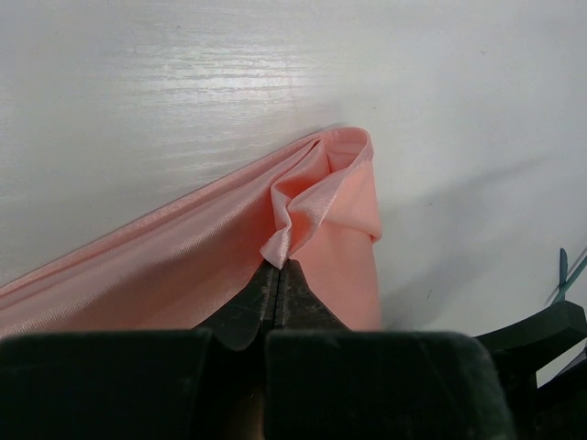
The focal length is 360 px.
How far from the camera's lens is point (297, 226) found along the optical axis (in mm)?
156

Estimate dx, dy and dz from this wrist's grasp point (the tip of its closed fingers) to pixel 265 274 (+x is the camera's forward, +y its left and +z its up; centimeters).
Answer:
(-3.1, 0.4, 0.0)

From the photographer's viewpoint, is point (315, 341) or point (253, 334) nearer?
point (315, 341)

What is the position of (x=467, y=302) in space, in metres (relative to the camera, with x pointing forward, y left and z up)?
(0.314, -0.151, -0.068)

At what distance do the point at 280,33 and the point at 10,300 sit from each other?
137mm

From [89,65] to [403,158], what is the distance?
0.159m

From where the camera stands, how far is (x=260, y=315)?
8.5cm

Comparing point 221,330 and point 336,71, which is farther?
point 336,71

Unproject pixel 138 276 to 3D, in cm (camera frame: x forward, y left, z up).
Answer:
(13.5, 5.9, -1.9)

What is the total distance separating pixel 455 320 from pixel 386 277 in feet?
0.399

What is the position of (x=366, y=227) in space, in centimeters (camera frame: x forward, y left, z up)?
(20.1, -3.9, -0.1)

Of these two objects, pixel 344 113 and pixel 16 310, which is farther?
pixel 344 113

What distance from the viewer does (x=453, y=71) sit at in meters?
0.209

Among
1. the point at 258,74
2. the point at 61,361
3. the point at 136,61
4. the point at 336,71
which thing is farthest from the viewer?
the point at 336,71

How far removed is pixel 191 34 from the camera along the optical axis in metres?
0.125

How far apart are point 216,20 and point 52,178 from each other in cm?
7.8

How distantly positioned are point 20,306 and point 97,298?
23mm

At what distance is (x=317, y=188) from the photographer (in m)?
0.166

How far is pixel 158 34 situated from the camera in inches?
4.68

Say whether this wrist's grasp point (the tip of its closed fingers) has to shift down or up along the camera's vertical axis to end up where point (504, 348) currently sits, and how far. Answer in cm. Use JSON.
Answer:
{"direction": "down", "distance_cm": 5.0}

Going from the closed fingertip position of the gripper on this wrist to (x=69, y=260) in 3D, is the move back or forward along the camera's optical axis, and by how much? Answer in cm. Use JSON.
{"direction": "back", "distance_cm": 2.6}

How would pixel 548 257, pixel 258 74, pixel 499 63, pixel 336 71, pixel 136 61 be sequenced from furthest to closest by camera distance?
pixel 548 257 > pixel 499 63 > pixel 336 71 > pixel 258 74 > pixel 136 61

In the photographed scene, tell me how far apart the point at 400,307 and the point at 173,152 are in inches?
7.49

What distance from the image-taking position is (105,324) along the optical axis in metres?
0.133

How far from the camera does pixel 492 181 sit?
27.4 centimetres

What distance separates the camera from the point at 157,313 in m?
0.145

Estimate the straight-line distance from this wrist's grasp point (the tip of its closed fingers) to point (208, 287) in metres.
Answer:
0.035
